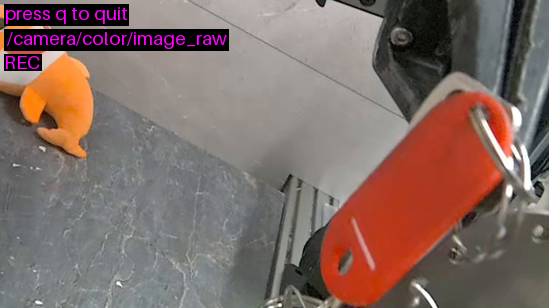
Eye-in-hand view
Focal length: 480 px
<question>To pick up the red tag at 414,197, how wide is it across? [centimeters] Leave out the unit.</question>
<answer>1.9</answer>
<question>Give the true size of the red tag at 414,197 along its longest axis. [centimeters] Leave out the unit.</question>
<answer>4.9</answer>
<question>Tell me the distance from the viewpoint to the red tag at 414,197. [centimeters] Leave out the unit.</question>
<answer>9.3</answer>
